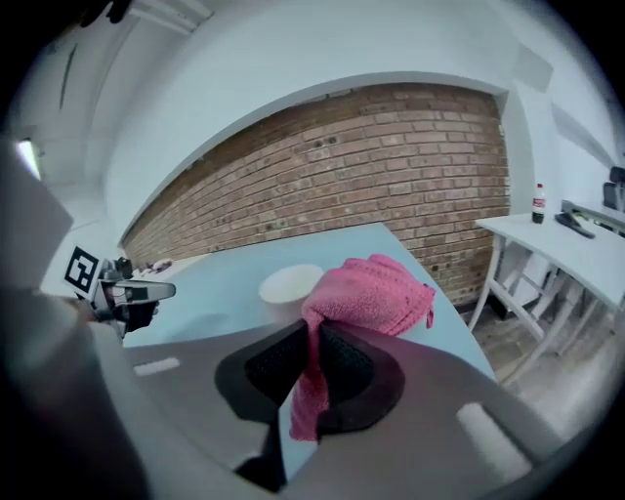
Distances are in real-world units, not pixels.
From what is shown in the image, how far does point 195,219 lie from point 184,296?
2.779 feet

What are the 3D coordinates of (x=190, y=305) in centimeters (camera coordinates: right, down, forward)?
(-35.8, 16.3, 33.4)

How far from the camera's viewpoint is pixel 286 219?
80.1 centimetres

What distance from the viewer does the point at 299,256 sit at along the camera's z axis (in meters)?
0.516

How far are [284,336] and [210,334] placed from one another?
250 mm

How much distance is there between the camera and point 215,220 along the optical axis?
0.920 m

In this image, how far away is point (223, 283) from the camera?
437 mm

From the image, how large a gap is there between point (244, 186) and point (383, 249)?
2.670 feet

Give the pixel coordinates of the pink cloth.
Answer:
(370, 289)

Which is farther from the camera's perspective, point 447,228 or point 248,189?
point 248,189

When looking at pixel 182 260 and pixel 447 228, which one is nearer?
pixel 447 228

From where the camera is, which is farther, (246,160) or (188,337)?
(246,160)

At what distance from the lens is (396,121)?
0.511 meters

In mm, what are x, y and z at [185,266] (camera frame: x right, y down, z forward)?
(-952, 128, 866)

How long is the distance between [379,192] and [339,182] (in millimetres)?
200

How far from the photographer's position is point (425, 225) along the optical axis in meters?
0.651

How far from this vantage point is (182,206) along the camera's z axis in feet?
3.181

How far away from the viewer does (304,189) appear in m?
0.726
